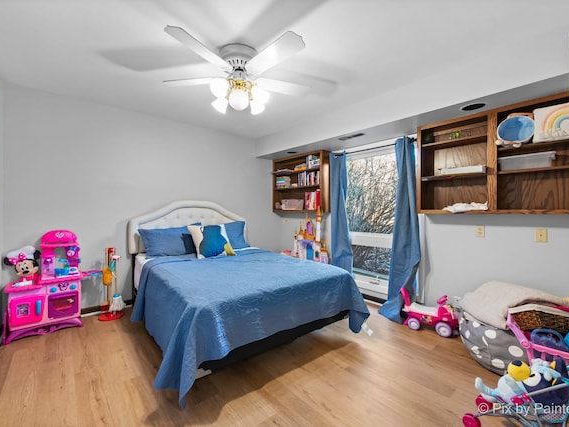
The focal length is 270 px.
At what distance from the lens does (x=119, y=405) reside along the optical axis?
155 cm

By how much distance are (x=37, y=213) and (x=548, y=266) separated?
4.68 metres

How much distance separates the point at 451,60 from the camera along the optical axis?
2137mm

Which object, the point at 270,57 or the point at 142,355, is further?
the point at 142,355

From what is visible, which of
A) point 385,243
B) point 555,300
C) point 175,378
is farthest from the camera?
point 385,243

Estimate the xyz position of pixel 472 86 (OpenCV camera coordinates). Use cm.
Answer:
(145, -99, 214)

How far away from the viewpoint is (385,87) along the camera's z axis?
8.42ft

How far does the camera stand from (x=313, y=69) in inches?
88.2

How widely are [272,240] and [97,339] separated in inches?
111

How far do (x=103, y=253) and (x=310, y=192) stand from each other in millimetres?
2823

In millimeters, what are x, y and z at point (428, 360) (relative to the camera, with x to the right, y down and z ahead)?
(1132, 1163, 2160)

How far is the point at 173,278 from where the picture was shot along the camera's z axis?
6.94ft

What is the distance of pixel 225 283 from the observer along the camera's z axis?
200 centimetres

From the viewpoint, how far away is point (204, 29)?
5.62ft

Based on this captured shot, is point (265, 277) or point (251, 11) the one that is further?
point (265, 277)

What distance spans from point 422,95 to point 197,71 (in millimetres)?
1979

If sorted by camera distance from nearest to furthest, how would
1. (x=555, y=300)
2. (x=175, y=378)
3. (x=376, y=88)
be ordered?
(x=175, y=378), (x=555, y=300), (x=376, y=88)

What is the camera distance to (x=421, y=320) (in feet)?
8.90

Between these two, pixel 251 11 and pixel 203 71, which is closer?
pixel 251 11

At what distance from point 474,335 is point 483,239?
951 millimetres

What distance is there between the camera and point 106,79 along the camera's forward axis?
2370 mm

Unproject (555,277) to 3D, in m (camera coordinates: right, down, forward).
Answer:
(2.18, 0.52, 2.25)

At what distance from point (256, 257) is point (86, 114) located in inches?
96.7
